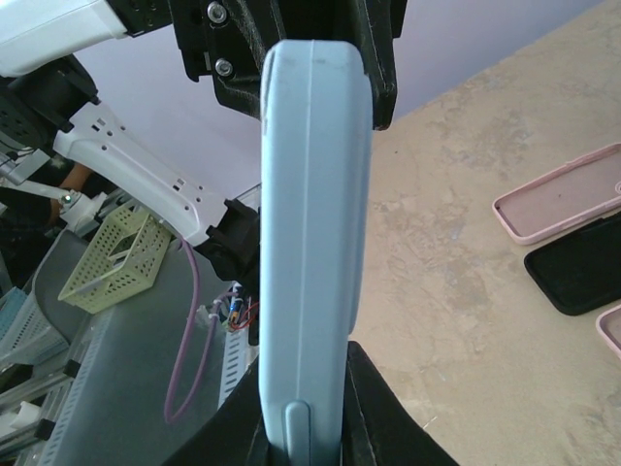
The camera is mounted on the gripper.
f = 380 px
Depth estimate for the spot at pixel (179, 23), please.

The camera sees the spot at pixel (179, 23) at a depth of 16.8 cm.

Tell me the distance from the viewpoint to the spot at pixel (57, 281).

The camera sees the spot at pixel (57, 281) at a depth of 92.5 cm.

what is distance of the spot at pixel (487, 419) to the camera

Relative to the camera, the spot at pixel (487, 419) sits at a depth of 31.4 cm.

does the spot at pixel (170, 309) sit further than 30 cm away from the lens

yes

